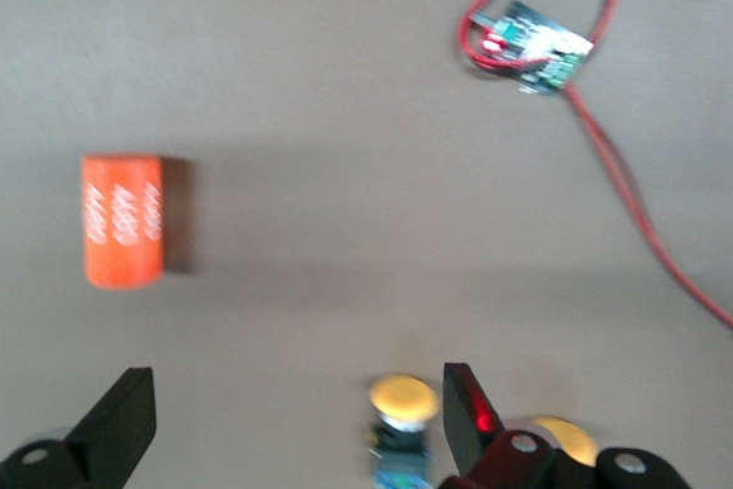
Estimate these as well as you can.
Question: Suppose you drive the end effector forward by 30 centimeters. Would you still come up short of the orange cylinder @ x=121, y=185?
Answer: No.

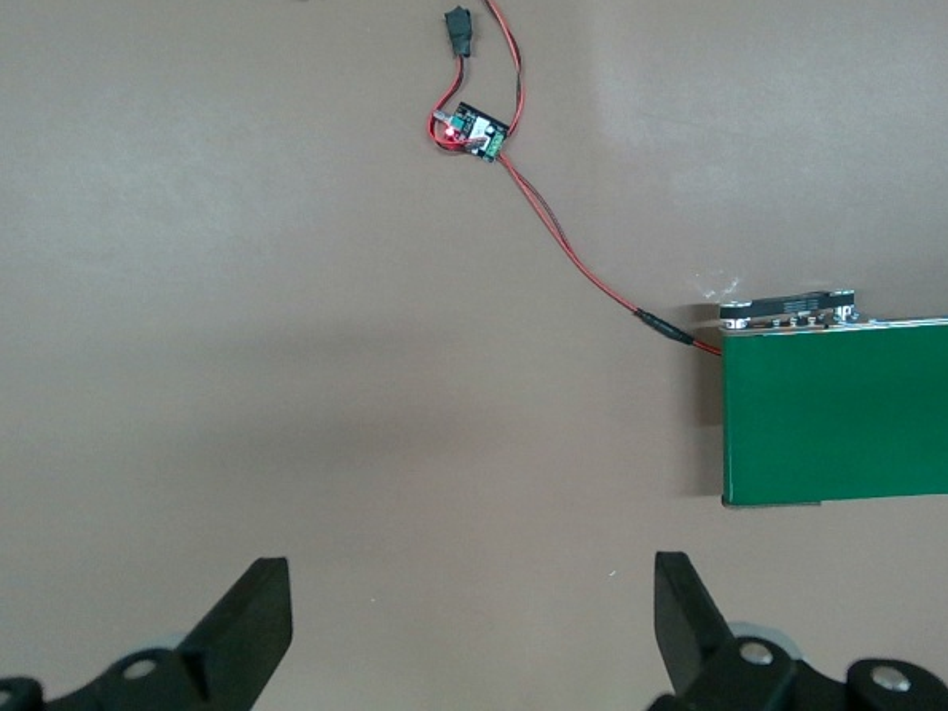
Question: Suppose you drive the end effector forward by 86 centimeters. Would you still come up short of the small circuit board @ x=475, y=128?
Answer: No.

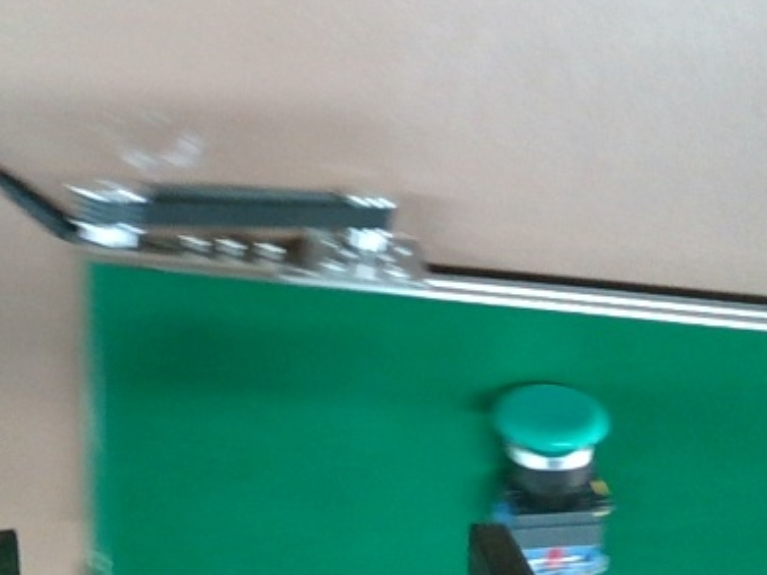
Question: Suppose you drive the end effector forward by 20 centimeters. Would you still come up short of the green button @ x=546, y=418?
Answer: No.

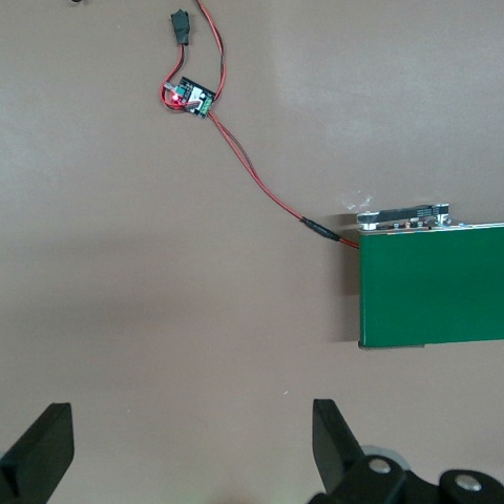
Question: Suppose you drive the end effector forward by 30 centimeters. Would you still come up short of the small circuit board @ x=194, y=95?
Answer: Yes.

